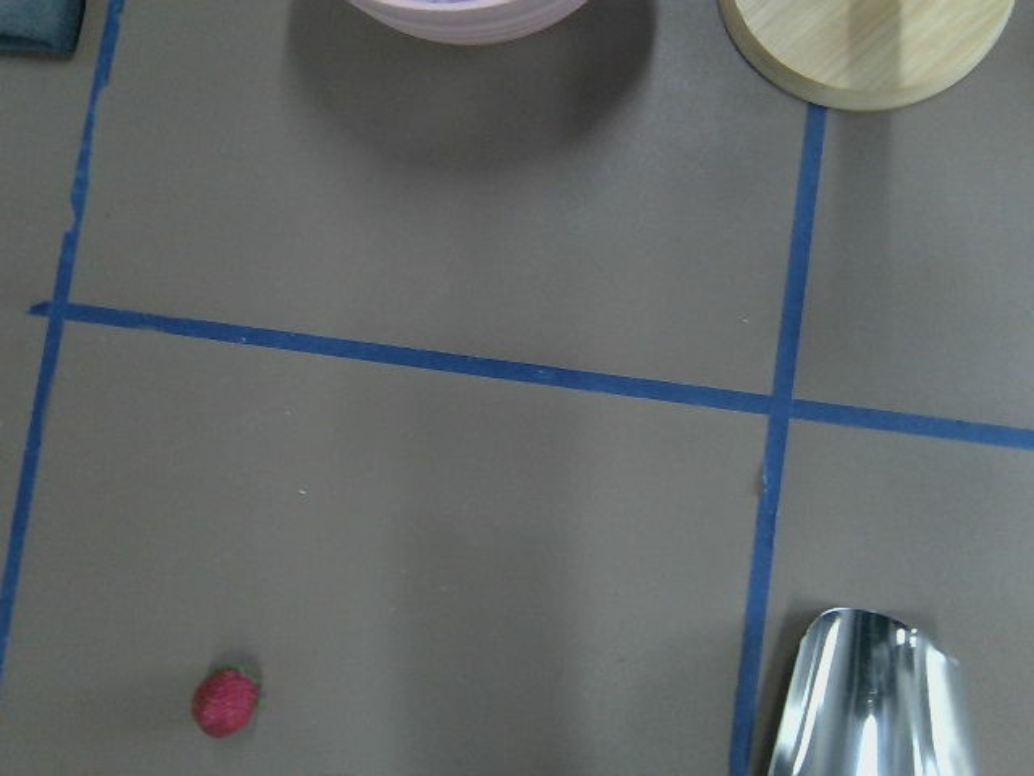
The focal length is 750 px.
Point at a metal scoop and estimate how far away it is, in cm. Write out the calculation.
Location: (871, 697)
Edges: (786, 691), (962, 691)
Size in pixels = 962 - 786 = 176 px
Real size: about 8.8 cm
Distance = focal length * real size / size in pixels = 750 * 8.8 / 176 = 37.5 cm
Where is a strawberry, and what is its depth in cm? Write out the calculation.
Location: (225, 704)
Edges: (202, 681), (246, 724)
Size in pixels = sqrt((246 - 202)^2 + (724 - 681)^2) = 62 px
Real size: about 3.1 cm
Distance = focal length * real size / size in pixels = 750 * 3.1 / 62 = 37.5 cm
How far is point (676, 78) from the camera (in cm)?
39.6
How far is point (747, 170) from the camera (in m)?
0.39
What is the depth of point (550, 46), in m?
0.40
